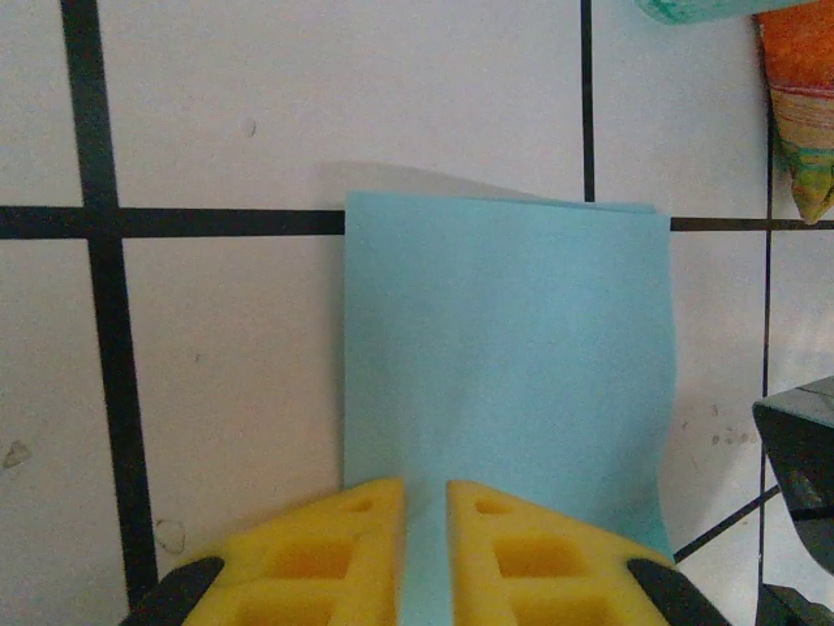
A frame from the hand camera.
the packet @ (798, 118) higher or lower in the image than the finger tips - Higher
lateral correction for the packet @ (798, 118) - Right
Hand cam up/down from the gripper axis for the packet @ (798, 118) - Up
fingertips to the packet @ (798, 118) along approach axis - 10.6 cm
